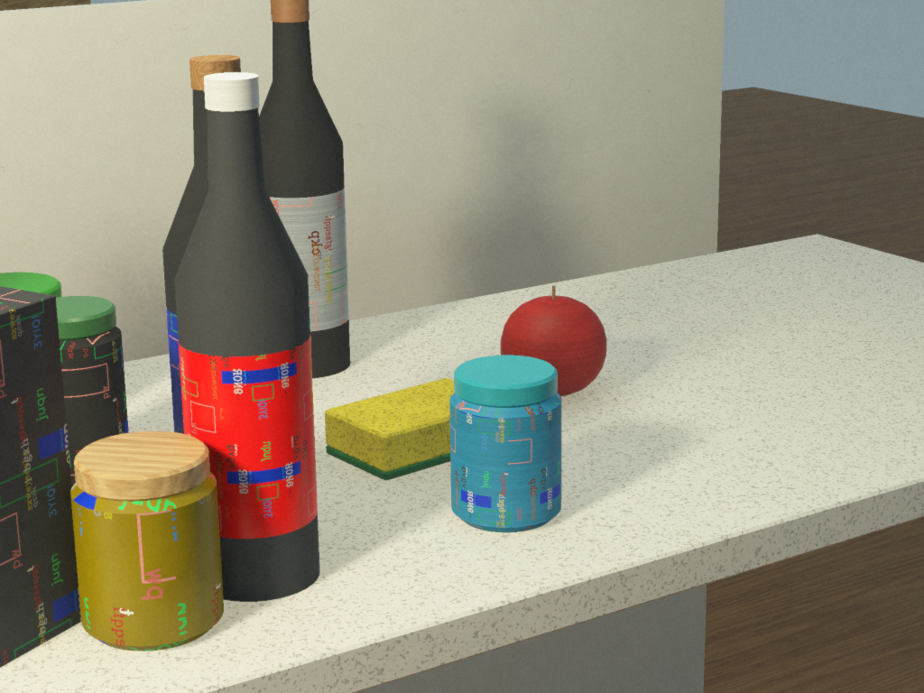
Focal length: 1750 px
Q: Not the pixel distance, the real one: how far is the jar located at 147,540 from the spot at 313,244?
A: around 49 centimeters
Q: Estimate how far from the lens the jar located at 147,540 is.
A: around 94 centimeters
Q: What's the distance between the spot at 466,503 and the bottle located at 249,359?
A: around 20 centimeters
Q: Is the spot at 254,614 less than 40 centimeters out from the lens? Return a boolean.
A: false
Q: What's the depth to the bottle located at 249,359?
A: around 98 centimeters
